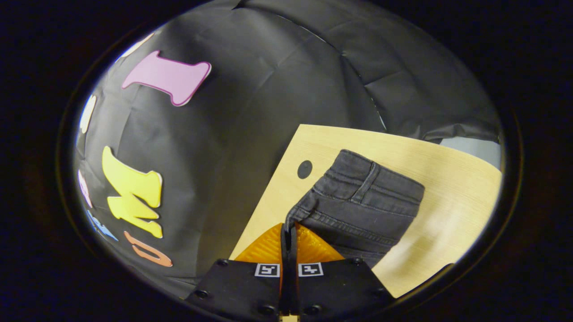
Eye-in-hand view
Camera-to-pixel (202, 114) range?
12.5 inches
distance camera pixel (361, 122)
23.6 inches
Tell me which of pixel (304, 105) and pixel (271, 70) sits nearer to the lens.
pixel (271, 70)
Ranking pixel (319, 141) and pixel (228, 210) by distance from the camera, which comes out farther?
pixel (228, 210)
